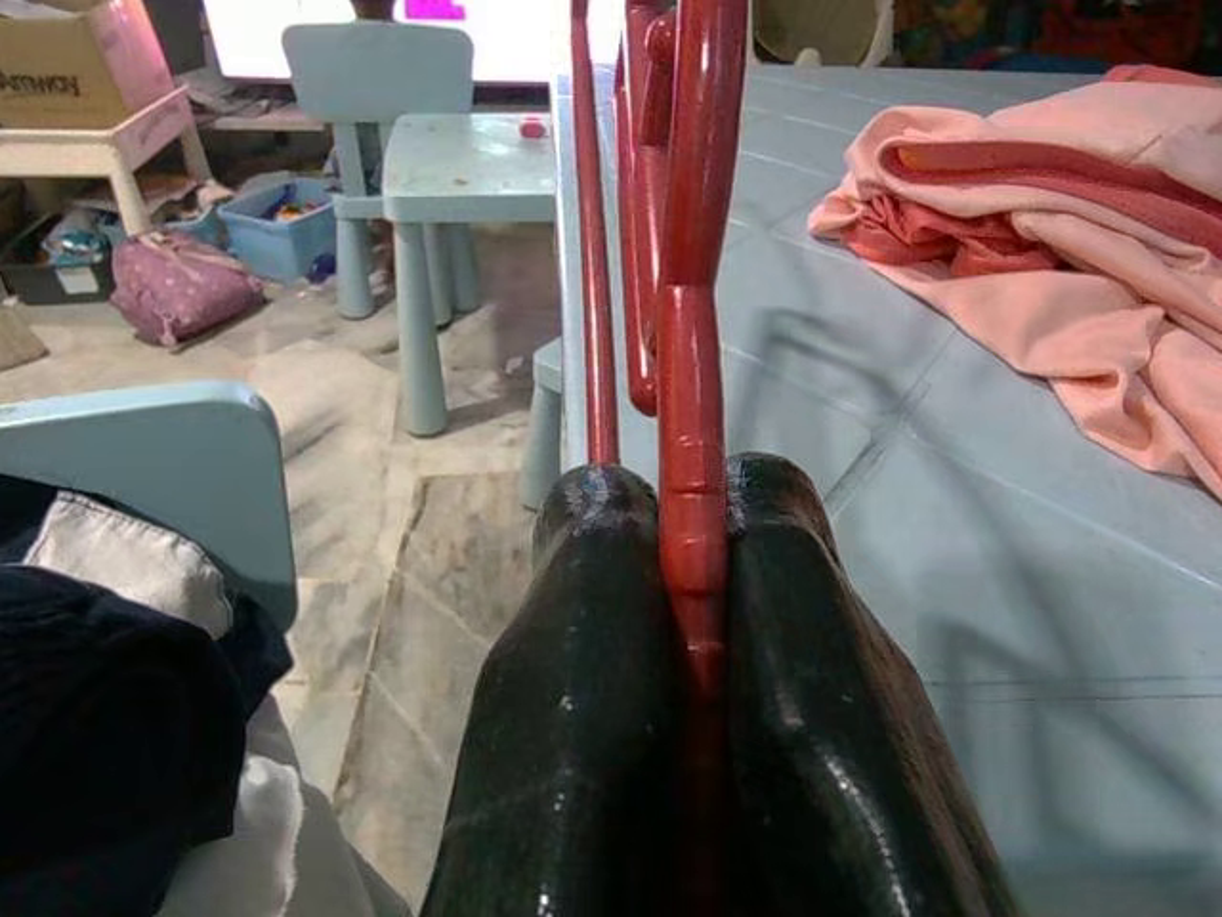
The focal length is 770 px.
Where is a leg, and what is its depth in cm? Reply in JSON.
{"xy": [422, 383], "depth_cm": 132.4}
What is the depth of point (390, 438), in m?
1.391
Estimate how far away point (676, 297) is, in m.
0.082
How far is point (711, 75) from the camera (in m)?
0.077
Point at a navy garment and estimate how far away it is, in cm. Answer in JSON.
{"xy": [121, 698], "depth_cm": 18.5}
